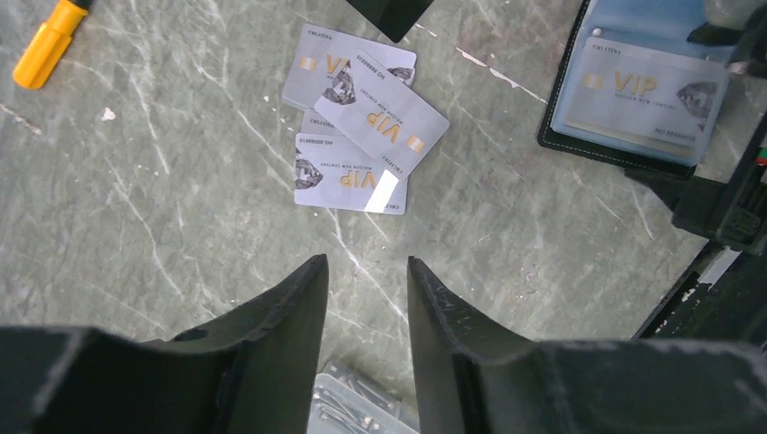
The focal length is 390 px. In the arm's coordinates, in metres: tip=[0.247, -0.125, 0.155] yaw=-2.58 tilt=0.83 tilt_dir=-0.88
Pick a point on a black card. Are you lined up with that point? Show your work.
Black card: at (395, 24)
Spot straight below the gripper: (403, 229)
Offset right in the picture: about -0.007 m
Offset up in the picture: about 0.147 m
Picture right, in the arm's axes = (cos(yaw), sin(yaw)) = (cos(-2.58), sin(-2.58)) = (-0.846, -0.533)
Picture up, in the arm's axes = (-sin(yaw), cos(yaw)) = (0.533, -0.846)
Move = offset right * picture right + offset up * picture up = -0.007 * (-0.846, -0.533) + 0.147 * (0.533, -0.846) = (0.084, -0.121) m
Goal = tip + move = (0.247, -0.125) + (0.084, -0.121) = (0.331, -0.246) m
Distance to move = sqrt(0.084^2 + (-0.121)^2) = 0.147 m
Lined up (within 0.02 m)? 0.147 >= 0.02, so no
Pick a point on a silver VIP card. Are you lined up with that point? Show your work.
Silver VIP card: at (345, 180)
Spot straight below the gripper: (403, 229)
Offset right in the picture: about -0.044 m
Offset up in the picture: about 0.036 m
Picture right, in the arm's axes = (cos(yaw), sin(yaw)) = (cos(-2.58), sin(-2.58)) = (-0.846, -0.533)
Picture up, in the arm's axes = (-sin(yaw), cos(yaw)) = (0.533, -0.846)
Move = offset right * picture right + offset up * picture up = -0.044 * (-0.846, -0.533) + 0.036 * (0.533, -0.846) = (0.056, -0.007) m
Goal = tip + move = (0.247, -0.125) + (0.056, -0.007) = (0.303, -0.132) m
Distance to move = sqrt(0.056^2 + (-0.007)^2) = 0.056 m
Lined up (within 0.02 m)? 0.056 >= 0.02, so no
